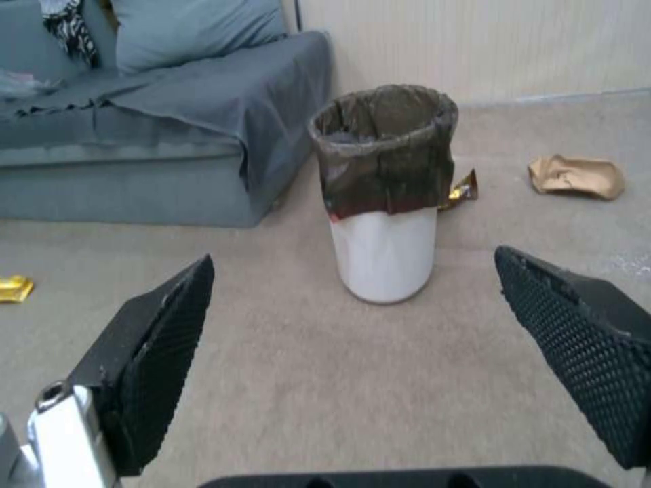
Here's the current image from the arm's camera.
Seen from the camera, point (304, 78) lies further off than point (279, 297) by about 15 inches.
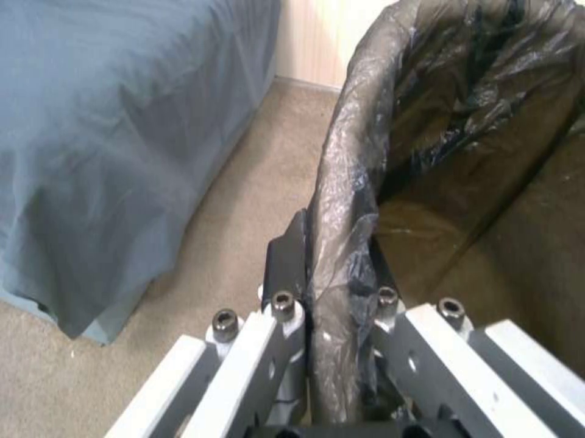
Seen from the camera, point (170, 275) lies further off than point (422, 365) by about 19 inches.
